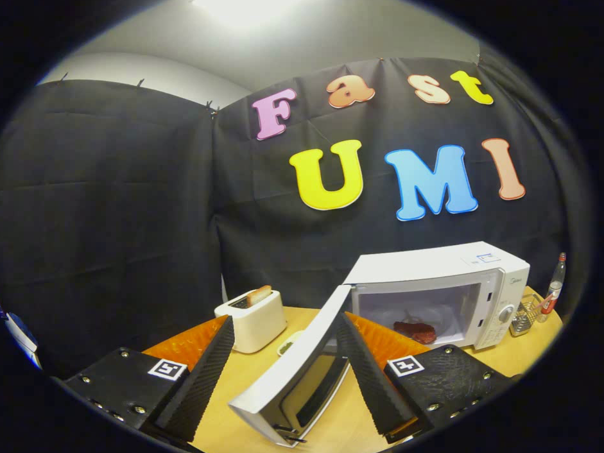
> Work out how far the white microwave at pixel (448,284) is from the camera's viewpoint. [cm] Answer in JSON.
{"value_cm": 28.9}
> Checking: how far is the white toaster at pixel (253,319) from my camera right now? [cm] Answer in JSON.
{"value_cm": 47.6}
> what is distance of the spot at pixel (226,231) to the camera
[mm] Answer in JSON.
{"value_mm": 953}
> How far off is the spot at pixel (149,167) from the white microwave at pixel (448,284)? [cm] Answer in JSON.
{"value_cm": 104.7}
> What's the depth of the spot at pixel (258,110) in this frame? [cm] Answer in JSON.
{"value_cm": 93.7}
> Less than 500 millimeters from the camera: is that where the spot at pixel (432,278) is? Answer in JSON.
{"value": true}
